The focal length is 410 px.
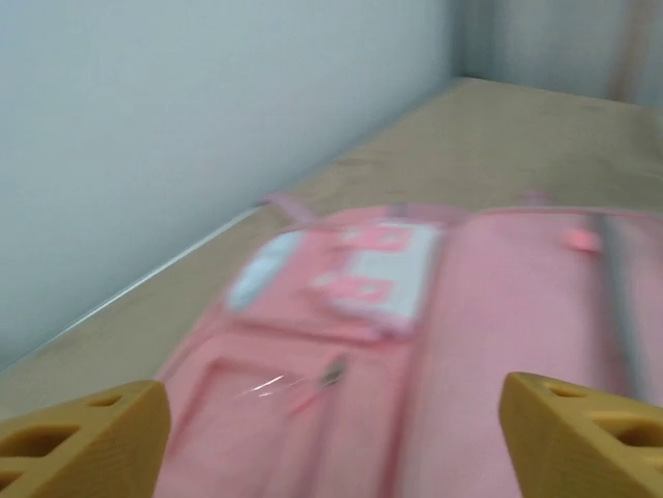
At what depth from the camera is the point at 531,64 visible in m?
0.72

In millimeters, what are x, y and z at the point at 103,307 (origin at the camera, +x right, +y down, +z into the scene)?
(-276, 72, 495)

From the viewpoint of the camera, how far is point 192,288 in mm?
484

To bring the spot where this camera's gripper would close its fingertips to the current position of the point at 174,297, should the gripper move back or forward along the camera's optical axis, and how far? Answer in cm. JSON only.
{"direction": "forward", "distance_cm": 38.8}

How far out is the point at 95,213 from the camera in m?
0.51

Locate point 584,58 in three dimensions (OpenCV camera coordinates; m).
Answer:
(0.415, -0.307, 0.649)

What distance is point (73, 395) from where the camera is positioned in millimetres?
403

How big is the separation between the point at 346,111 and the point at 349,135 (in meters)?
0.05

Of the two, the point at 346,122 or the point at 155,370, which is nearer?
the point at 155,370

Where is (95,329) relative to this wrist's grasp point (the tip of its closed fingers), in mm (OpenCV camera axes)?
(-272, 59, 375)

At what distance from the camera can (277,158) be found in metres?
0.65

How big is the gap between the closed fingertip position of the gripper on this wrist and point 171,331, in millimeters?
392

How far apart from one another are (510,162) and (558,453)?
530 mm

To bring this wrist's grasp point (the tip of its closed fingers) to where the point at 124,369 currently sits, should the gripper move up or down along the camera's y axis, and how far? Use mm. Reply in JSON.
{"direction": "down", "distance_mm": 89}

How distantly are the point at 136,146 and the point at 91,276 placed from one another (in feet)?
0.60

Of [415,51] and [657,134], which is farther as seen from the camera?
[415,51]

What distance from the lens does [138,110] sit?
48.9 centimetres

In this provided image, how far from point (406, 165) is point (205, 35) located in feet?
1.03

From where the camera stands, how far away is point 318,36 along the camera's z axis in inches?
23.95

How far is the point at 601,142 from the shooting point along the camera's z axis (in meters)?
0.52

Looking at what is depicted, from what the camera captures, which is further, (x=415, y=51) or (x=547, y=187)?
(x=415, y=51)

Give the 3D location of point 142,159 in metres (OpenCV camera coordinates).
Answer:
(-0.238, -0.115, 0.518)

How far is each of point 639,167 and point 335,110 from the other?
1.444ft

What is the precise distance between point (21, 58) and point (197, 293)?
0.29 metres

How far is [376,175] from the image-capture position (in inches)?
22.95
